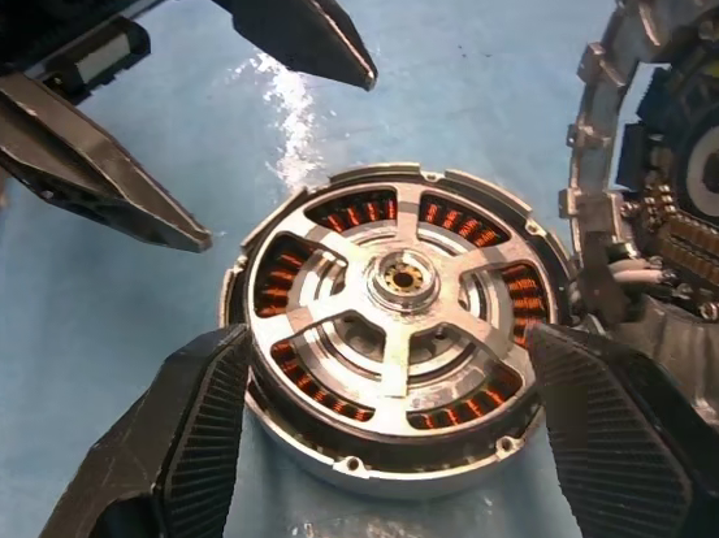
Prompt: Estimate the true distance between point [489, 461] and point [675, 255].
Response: approximately 5.9 centimeters

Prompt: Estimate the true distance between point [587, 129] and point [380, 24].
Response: approximately 17.6 centimeters

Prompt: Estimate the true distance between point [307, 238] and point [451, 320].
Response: approximately 4.5 centimeters

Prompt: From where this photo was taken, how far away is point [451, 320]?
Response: approximately 13.2 centimeters

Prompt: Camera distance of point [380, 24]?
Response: approximately 27.5 centimeters

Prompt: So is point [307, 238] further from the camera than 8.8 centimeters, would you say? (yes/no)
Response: yes

